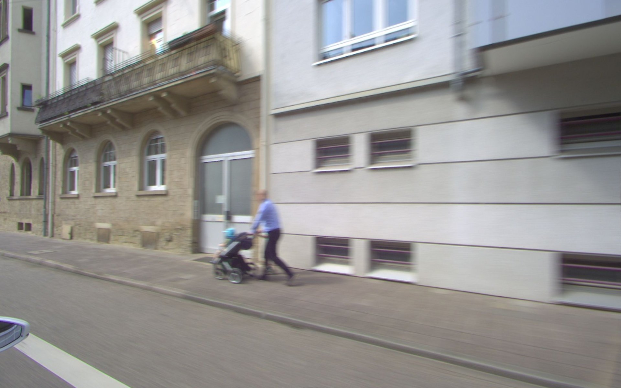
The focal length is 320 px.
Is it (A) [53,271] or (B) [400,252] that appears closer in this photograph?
(B) [400,252]

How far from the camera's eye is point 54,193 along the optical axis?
14.3 meters

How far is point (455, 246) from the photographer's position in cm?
546

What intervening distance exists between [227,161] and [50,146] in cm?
1145

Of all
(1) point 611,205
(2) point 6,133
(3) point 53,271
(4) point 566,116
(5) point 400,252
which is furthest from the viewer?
(2) point 6,133

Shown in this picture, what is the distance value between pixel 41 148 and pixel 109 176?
5.75 m

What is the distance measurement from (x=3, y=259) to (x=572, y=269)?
1336 centimetres

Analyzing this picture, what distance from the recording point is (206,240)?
921 centimetres

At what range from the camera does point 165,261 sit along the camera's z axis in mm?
8399

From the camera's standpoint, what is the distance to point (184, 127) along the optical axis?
9.46 metres

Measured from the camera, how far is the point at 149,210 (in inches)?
408

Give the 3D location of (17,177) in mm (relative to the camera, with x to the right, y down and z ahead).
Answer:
(-15909, -1159, 17199)

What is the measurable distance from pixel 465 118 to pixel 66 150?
1580 centimetres

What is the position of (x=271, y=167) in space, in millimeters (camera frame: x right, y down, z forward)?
(-956, -760, 7685)

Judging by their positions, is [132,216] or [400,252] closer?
[400,252]

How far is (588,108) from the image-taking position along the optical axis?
4.57m

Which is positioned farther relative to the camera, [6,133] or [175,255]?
[6,133]

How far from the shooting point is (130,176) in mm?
11071

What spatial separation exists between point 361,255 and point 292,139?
2970mm

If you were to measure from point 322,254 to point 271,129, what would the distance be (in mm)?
3128

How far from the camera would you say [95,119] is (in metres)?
11.8

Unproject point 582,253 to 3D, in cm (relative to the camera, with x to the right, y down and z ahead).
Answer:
(393, 75, 459)

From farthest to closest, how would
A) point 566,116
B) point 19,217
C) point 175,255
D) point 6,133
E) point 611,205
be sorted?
point 19,217
point 6,133
point 175,255
point 566,116
point 611,205
